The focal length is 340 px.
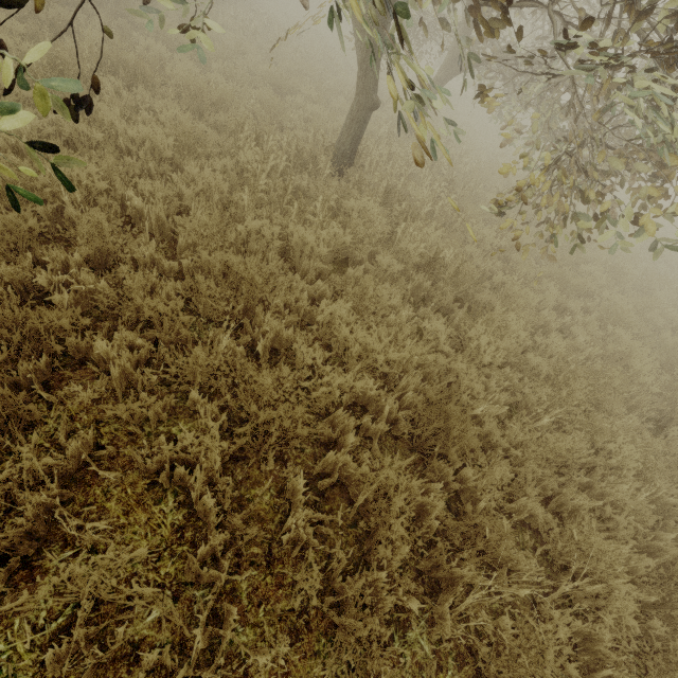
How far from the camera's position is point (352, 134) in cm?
637

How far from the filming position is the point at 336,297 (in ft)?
15.2

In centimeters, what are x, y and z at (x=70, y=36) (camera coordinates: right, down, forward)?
(-546, -615, 689)

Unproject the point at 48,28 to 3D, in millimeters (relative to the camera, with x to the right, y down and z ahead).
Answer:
(-5361, -5732, 6250)

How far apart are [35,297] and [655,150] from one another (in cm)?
583

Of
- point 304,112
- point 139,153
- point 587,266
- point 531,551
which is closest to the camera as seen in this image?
point 531,551

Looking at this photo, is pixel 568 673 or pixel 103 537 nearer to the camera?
pixel 103 537

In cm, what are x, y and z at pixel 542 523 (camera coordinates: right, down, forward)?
(197, 179, 327)

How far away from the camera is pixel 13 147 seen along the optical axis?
4039mm

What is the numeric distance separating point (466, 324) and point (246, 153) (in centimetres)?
455

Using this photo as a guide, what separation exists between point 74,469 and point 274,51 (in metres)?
14.9

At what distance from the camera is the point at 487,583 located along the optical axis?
2.48m

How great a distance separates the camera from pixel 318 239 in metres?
4.63

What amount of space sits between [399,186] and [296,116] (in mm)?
3546

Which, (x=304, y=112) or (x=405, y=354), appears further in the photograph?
(x=304, y=112)

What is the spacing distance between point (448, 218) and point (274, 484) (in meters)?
6.48

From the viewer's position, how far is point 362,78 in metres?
5.86

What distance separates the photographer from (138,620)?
2.02 m

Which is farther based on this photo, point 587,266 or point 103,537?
point 587,266

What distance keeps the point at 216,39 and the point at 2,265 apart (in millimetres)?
11582

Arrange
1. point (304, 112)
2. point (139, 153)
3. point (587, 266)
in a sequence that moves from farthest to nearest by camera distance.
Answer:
point (304, 112) → point (587, 266) → point (139, 153)

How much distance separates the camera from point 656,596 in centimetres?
294

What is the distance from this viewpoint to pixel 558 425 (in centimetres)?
436
